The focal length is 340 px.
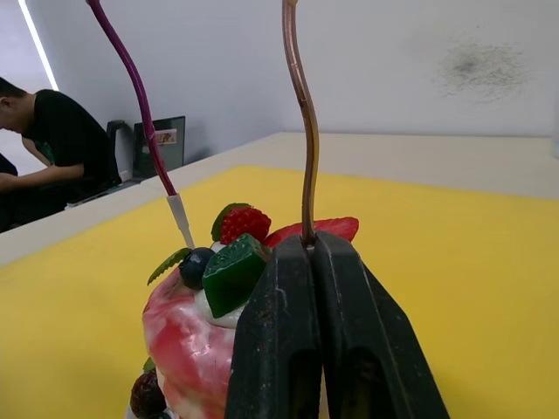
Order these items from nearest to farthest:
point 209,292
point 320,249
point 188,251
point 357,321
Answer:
point 357,321 → point 320,249 → point 209,292 → point 188,251

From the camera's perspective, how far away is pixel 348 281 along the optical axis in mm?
69

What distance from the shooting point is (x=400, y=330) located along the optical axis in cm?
6.3

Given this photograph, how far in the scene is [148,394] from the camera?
0.142 metres

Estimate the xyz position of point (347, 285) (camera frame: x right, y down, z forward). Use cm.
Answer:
(1.4, 1.5, 6.8)

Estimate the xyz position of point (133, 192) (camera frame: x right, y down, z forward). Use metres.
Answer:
(-0.243, -0.027, 0.568)

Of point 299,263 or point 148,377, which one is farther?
point 148,377

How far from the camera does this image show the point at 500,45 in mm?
544

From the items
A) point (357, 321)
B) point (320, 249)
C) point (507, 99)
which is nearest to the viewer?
point (357, 321)

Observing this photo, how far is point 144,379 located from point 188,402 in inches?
1.61

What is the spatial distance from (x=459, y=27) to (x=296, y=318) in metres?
0.692

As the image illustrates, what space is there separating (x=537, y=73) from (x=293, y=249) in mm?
619

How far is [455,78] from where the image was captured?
1.937 feet

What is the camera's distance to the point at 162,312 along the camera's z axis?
5.03 inches

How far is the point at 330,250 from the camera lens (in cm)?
7.8

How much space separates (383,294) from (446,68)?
65.2cm

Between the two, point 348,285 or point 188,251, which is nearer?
point 348,285

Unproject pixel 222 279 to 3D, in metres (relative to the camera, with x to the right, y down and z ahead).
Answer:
(-0.019, 0.024, 0.115)

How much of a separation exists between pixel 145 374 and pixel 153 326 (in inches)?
1.52

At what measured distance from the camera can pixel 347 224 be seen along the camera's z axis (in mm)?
135

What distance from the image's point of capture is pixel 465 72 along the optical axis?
578mm

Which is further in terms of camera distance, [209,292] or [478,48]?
[478,48]

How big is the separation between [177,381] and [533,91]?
0.633 meters
